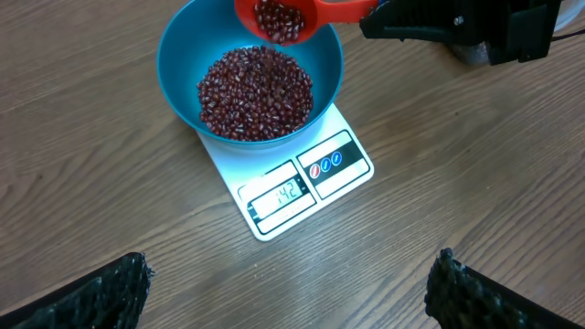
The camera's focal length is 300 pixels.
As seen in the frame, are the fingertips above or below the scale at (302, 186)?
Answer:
below
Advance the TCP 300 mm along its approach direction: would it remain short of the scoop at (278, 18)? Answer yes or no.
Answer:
no
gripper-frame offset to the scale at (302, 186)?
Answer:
right: 9 mm; down: 90 mm; forward: 208 mm
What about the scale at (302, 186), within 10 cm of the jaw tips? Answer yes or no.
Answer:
no
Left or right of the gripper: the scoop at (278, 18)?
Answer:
left
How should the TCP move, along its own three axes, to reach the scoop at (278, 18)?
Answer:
left: 11 mm; up: 73 mm; forward: 179 mm
